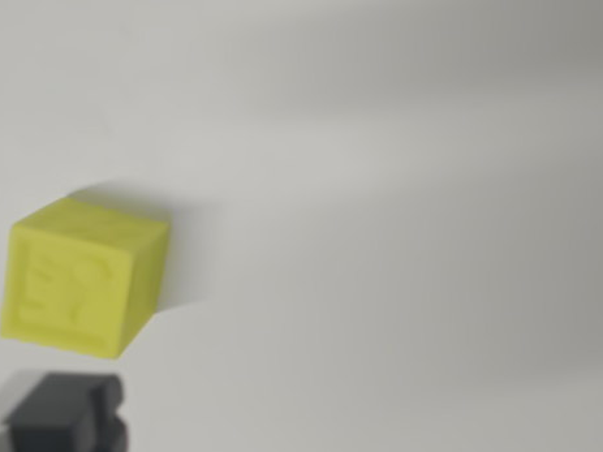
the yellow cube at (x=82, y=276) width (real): 7.2 cm
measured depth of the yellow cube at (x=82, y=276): 29.8 cm
